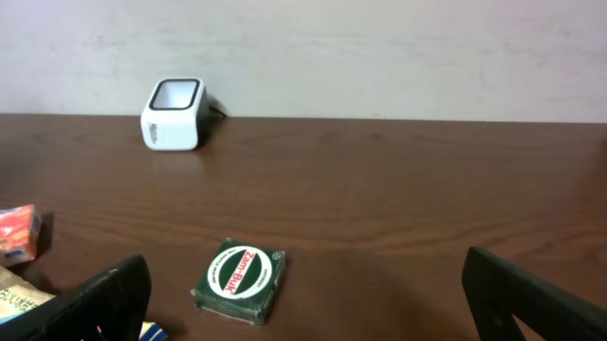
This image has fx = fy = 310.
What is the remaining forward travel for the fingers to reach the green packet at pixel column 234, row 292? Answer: Still 11.3 centimeters.
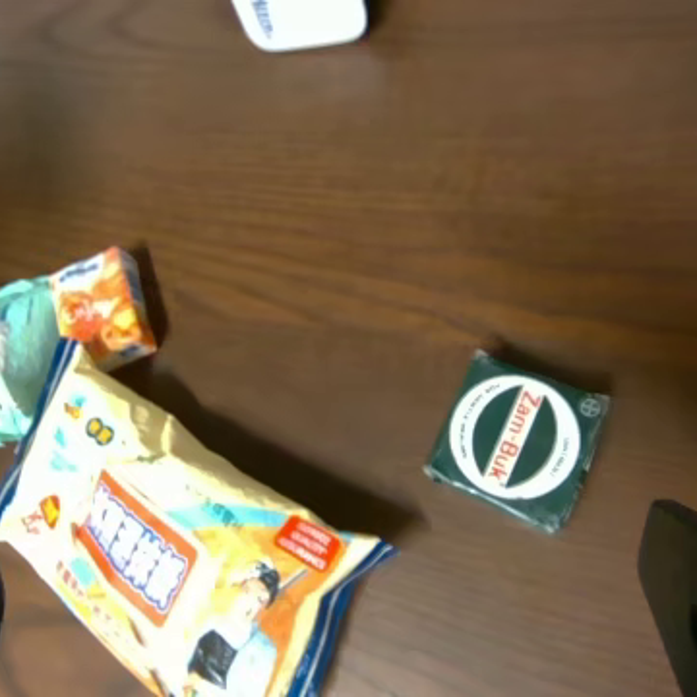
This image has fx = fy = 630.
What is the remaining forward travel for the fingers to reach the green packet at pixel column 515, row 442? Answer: Still 16.5 centimeters.
